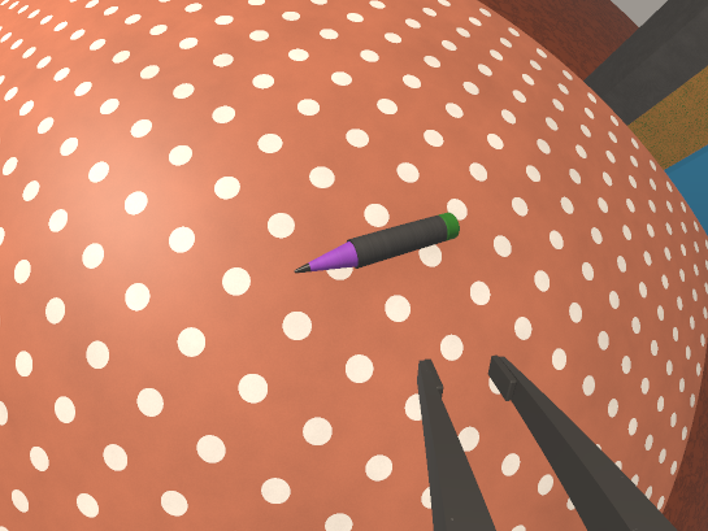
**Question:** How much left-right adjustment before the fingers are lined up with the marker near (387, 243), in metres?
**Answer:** 0.019 m left

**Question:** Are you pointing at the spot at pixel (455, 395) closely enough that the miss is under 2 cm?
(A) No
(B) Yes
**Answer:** (A)

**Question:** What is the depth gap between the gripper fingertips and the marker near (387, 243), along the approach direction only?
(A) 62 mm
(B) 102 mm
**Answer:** (A)

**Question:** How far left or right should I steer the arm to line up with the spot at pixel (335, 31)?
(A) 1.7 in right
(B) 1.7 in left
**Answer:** (B)

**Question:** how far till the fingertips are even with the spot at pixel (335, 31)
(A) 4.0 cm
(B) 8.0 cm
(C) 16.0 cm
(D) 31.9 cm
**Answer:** (C)

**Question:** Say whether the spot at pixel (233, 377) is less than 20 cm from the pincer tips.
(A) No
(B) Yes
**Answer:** (B)

